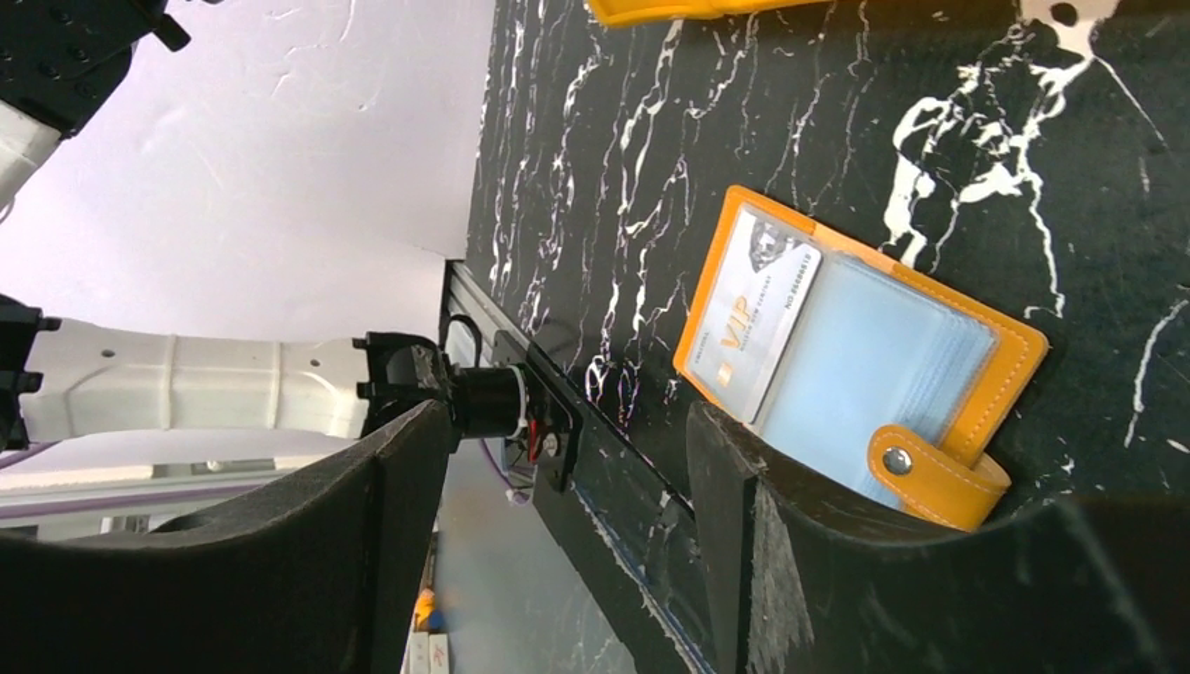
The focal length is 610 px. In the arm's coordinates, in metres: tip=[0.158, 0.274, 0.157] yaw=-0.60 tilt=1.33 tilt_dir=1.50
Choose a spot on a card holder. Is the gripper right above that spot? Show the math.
Card holder: at (841, 351)
Spot straight below the gripper: (911, 414)
Gap right in the image ≈ -0.026 m
Gap up in the image ≈ 0.024 m
Image right, in the arm's axes = (cos(yaw), sin(yaw)) = (cos(-0.60), sin(-0.60)) = (0.825, -0.565)
Image up, in the arm's axes = (-sin(yaw), cos(yaw)) = (0.565, 0.825)
Move = gap right × image right + gap up × image up = -0.026 × (0.825, -0.565) + 0.024 × (0.565, 0.825) = (-0.008, 0.034) m
Target = tip + move = (0.158, 0.274) + (-0.008, 0.034) = (0.150, 0.308) m
Length of the move = √((-0.008)² + 0.034²) = 0.035 m
Lined up (within 0.02 m)? 0.035 ≥ 0.02, so no
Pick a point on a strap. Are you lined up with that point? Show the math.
Strap: at (947, 492)
Spot straight below the gripper: (911, 414)
Gap right in the image ≈ 0.016 m
Gap up in the image ≈ -0.024 m
Image right, in the arm's axes = (cos(yaw), sin(yaw)) = (cos(-0.60), sin(-0.60)) = (0.825, -0.565)
Image up, in the arm's axes = (-sin(yaw), cos(yaw)) = (0.565, 0.825)
Move = gap right × image right + gap up × image up = 0.016 × (0.825, -0.565) + (-0.024) × (0.565, 0.825) = (0.000, -0.029) m
Target = tip + move = (0.158, 0.274) + (0.000, -0.029) = (0.158, 0.245) m
Length of the move = √(0.000² + (-0.029)²) = 0.029 m
Lined up (within 0.02 m)? 0.029 ≥ 0.02, so no
